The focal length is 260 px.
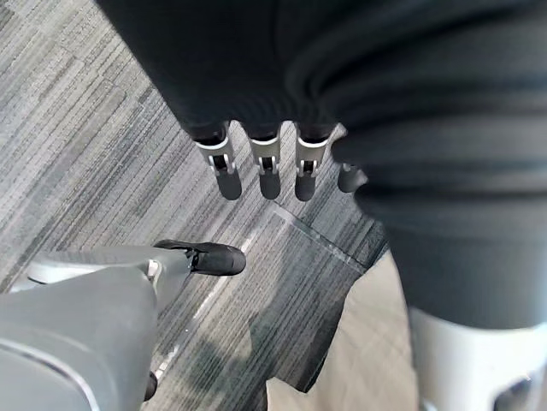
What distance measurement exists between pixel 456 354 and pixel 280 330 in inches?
22.03

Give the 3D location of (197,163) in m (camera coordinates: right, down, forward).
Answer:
(-0.176, -0.107, 0.549)

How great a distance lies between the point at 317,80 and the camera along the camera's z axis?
0.06 m

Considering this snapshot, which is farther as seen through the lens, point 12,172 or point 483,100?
point 12,172

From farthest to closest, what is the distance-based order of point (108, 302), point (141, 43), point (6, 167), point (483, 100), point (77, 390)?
point (6, 167) > point (108, 302) > point (77, 390) > point (141, 43) > point (483, 100)

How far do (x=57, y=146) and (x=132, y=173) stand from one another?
0.15 meters

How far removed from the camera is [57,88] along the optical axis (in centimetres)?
51.4

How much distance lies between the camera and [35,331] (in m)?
0.12

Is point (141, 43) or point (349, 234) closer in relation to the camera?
point (141, 43)

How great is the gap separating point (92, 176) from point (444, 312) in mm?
630

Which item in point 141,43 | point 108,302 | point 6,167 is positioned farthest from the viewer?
point 6,167

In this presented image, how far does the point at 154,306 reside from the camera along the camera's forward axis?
8.50 inches

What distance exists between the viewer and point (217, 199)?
554 millimetres

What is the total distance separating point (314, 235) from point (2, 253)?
626mm

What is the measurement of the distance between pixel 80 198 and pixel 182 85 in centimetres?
58.0

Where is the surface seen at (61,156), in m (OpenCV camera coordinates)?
(-0.438, -0.114, 0.515)

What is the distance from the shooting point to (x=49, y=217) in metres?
0.51

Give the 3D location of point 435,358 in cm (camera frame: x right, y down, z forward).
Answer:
(4.0, 3.8, 6.8)

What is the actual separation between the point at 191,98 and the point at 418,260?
78mm

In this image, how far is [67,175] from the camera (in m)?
0.52

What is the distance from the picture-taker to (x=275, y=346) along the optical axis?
57.2cm

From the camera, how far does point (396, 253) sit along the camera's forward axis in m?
0.07
